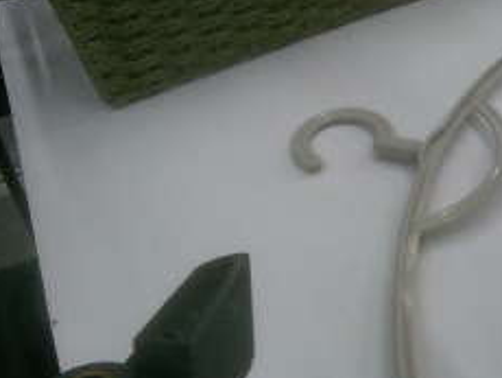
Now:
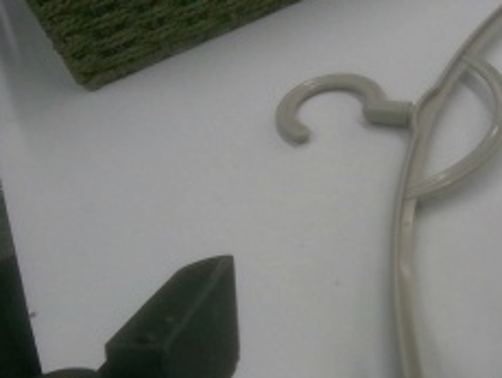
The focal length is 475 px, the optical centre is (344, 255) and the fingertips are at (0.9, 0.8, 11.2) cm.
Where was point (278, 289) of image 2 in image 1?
[287, 310]
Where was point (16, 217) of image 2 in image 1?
[39, 222]
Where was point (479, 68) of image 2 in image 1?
[483, 111]
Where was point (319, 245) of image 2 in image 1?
[327, 271]
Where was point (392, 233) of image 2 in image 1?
[397, 264]
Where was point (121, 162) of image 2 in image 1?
[141, 180]
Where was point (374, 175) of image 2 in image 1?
[381, 208]
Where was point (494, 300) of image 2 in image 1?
[488, 332]
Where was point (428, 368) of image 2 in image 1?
out of view
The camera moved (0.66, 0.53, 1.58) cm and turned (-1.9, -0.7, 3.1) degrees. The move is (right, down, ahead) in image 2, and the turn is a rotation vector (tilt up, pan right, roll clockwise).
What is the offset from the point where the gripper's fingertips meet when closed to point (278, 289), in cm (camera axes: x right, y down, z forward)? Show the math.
Match in image 1: (287, 310)
Lens distortion: small
Without the rotation = (287, 310) rotated by (1.9, 0.7, -3.1) degrees = (296, 297)
Parallax in x = 296 - 278 = 18 px
Pixels from centre = 296 - 344 = -48 px
Depth = (focal length * move right - pixels from centre * move ahead) / parallax = (475 * 0.66 - (-48) * 1.58) / 18 = (313.5 - (-75.84)) / 18 = 389.34 / 18 = 21.6 cm
Right of the camera = (x - centre x) * depth / focal length = (278 - 344) * 21.6 / 475 = -3.0 cm
Down from the camera = (y - centre y) * depth / focal length = (289 - 255) * 21.6 / 475 = 1.5 cm
From the fingertips = (right, down, depth) - fingertips = (-3.0, 1.5, 21.6) - (0.9, 0.8, 11.2) = (-3.9, 0.7, 10.4) cm
Between the fingers? no
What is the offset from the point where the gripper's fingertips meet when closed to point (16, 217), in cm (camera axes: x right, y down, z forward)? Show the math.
Match in image 1: (39, 222)
Lens distortion: small
Without the rotation = (39, 222) rotated by (1.9, 0.7, -3.1) degrees = (45, 223)
Parallax in x = 45 - 16 = 29 px
Pixels from centre = 45 - 344 = -299 px
Depth = (focal length * move right - pixels from centre * move ahead) / parallax = (475 * 0.66 - (-299) * 1.58) / 29 = (313.5 - (-472.42)) / 29 = 785.92 / 29 = 27.1 cm
Right of the camera ~ -18.9 cm
Down from the camera ~ -2.2 cm
From the fingertips = (right, down, depth) - fingertips = (-18.9, -2.2, 27.1) - (0.9, 0.8, 11.2) = (-19.8, -3.0, 15.9) cm
Between the fingers? no
